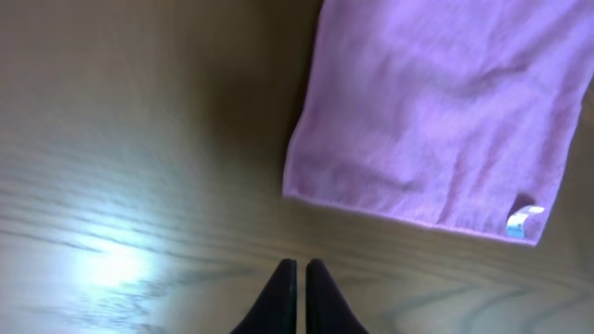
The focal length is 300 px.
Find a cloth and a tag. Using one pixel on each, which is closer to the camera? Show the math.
Cloth: pixel (450, 78), depth ≈ 24.0 cm
Tag: pixel (531, 210), depth ≈ 28.0 cm
Depths: 24.0 < 28.0
Answer: cloth
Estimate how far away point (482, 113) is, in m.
0.257
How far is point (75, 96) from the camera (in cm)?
15.9
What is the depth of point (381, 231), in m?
0.242
